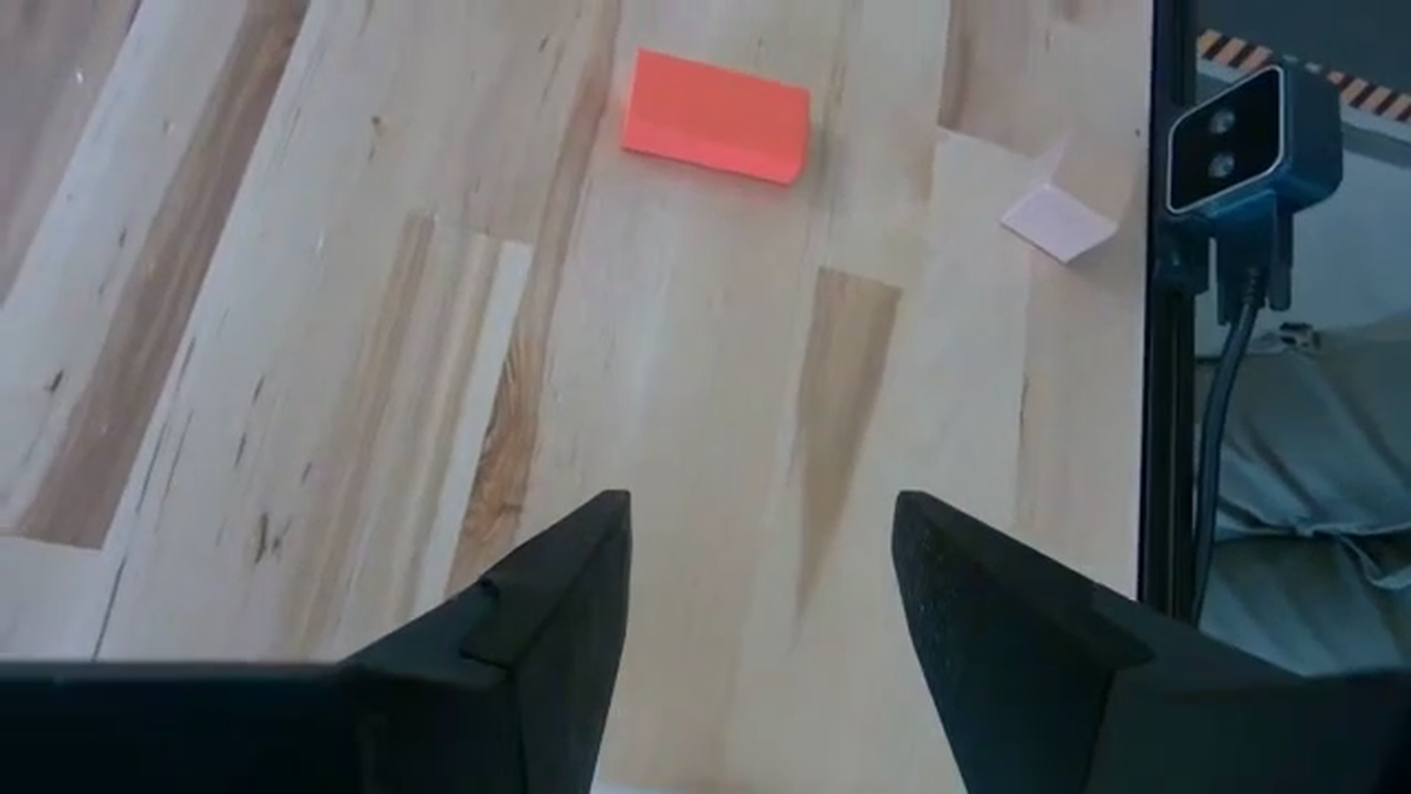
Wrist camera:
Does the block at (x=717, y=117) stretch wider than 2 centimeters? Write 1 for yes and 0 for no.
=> 1
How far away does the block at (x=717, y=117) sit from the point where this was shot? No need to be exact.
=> Approx. 24 centimeters.
